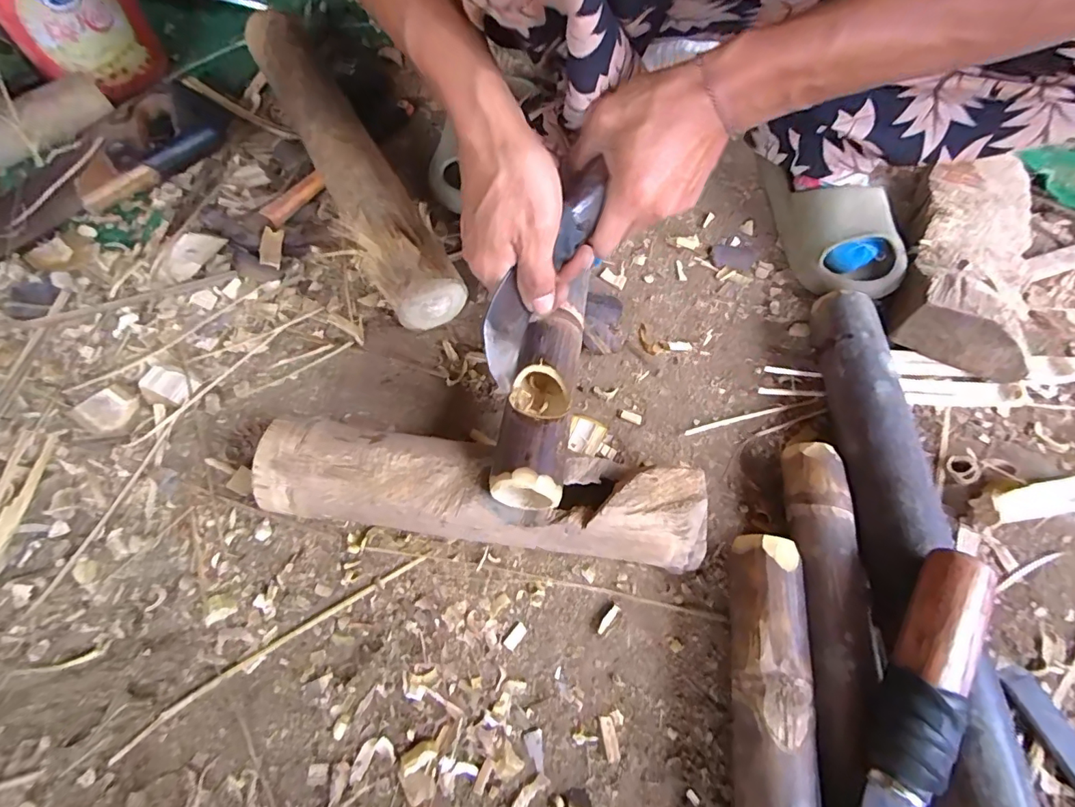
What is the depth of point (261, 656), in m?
0.327
